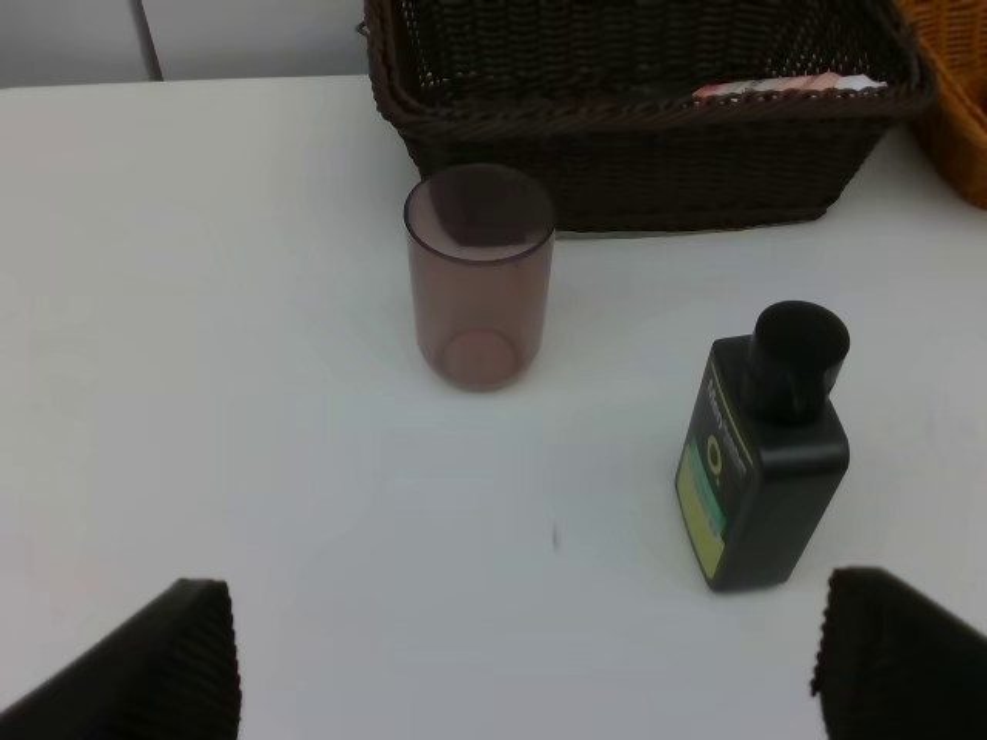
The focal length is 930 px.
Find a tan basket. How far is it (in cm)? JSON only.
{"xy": [960, 93], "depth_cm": 55.4}
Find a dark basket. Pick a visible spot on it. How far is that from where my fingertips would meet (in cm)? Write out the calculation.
Where the fingertips would meet: at (526, 603), depth ≈ 12.4 cm
Dark basket: at (648, 171), depth ≈ 50.2 cm
Ahead = object depth - fingertip depth = 50.2 - 12.4 = 37.8 cm
Right of the fingertips ≈ 7.5 cm
Down from the fingertips ≈ -13.9 cm
Distance = sqrt(ahead^2 + right^2 + down^2) = sqrt(37.8^2 + 7.5^2 + (-13.9)^2) = 41.0 cm
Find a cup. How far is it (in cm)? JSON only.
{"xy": [480, 278], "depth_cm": 40.4}
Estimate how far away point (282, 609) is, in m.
0.395
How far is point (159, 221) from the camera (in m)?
0.544
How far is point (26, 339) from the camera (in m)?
0.484
